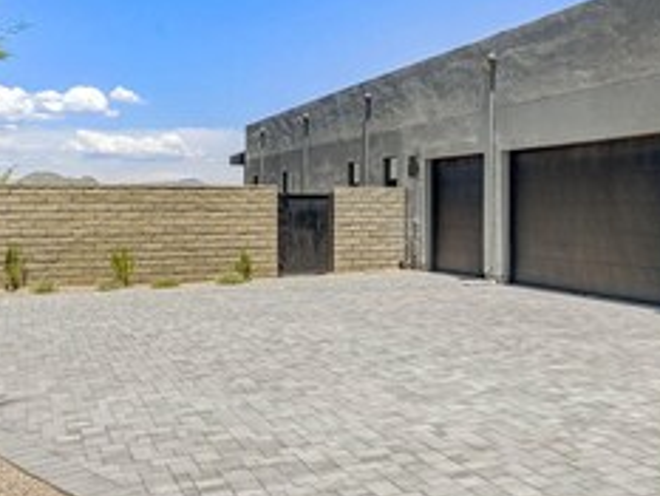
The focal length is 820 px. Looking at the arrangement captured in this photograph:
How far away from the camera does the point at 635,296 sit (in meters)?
14.2

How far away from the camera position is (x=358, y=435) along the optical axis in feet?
22.3

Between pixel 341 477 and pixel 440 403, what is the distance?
2094mm

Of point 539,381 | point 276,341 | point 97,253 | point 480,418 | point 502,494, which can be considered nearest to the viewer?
point 502,494

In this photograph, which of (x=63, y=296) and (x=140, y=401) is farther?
(x=63, y=296)

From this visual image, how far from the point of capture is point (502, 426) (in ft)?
22.2

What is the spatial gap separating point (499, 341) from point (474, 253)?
9.37 m

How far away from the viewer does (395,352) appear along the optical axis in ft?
34.0

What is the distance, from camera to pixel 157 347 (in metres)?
11.7

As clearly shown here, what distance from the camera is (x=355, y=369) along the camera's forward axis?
9433 millimetres

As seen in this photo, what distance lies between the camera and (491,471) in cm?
565

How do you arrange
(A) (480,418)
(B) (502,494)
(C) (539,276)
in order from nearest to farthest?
(B) (502,494) → (A) (480,418) → (C) (539,276)

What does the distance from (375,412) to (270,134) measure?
3329cm

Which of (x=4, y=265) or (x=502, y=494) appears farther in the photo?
(x=4, y=265)

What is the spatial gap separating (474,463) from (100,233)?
53.4ft

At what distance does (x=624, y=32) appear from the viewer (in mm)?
13735

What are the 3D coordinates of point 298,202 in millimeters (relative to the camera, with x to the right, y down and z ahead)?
(-654, -1230, 22485)

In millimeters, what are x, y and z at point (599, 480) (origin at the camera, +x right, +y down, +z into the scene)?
(1797, 1551, 5333)

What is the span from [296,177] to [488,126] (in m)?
17.4

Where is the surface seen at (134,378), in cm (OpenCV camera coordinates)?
(-195, 136, 960)

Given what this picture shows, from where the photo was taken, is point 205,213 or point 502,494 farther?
point 205,213

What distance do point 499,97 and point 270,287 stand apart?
6741 millimetres

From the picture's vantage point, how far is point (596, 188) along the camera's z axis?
15.3 m
